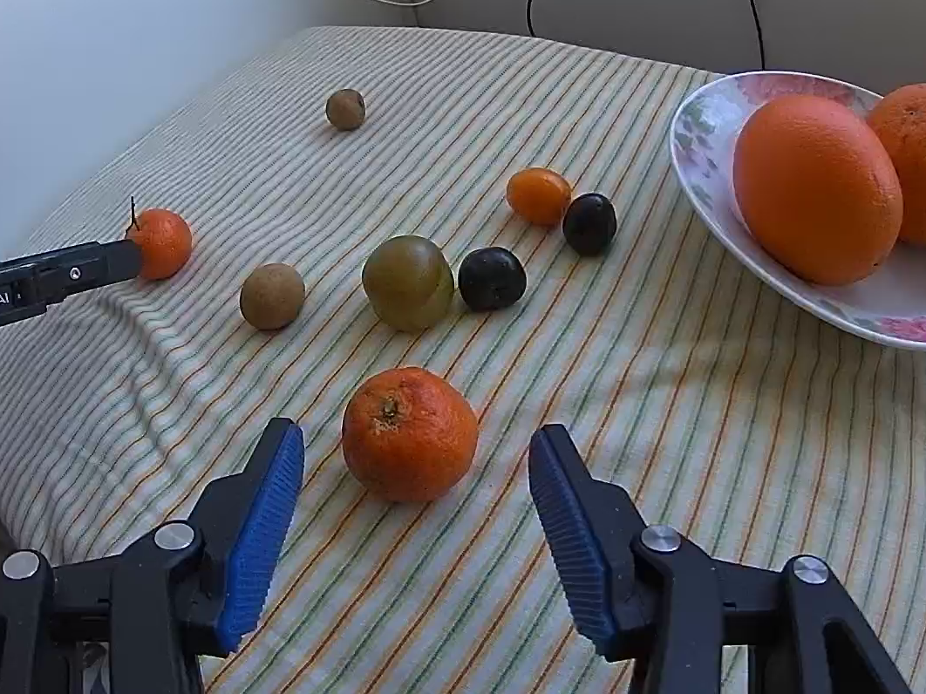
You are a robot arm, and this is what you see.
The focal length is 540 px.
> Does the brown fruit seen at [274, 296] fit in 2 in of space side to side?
yep
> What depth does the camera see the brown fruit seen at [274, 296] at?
About 8 in from the camera.
